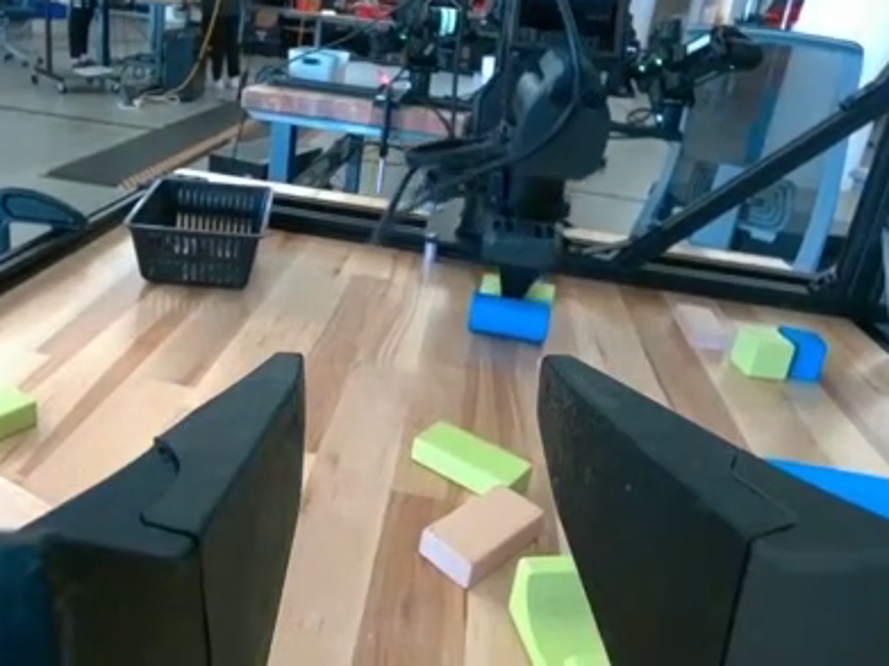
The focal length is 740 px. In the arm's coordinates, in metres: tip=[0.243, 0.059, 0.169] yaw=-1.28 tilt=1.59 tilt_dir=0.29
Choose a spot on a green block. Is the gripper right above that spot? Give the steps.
Green block: pixel (451, 451)
Spot straight below the gripper: below the picture
Gap right in the picture ≈ 0.055 m
Gap up in the picture ≈ 0.264 m
Picture right, in the arm's axes = (cos(yaw), sin(yaw)) = (cos(-1.28), sin(-1.28)) = (0.287, -0.958)
Picture up, in the arm's axes = (-sin(yaw), cos(yaw)) = (0.958, 0.287)
Move = gap right × picture right + gap up × picture up = 0.055 × (0.287, -0.958) + 0.264 × (0.958, 0.287) = (0.269, 0.023) m
Goal = tip + move = (0.243, 0.059) + (0.269, 0.023) = (0.512, 0.082) m
Distance to move = √(0.269² + 0.023²) = 0.270 m
Lined up (within 0.02 m)? 0.270 ≥ 0.02, so no
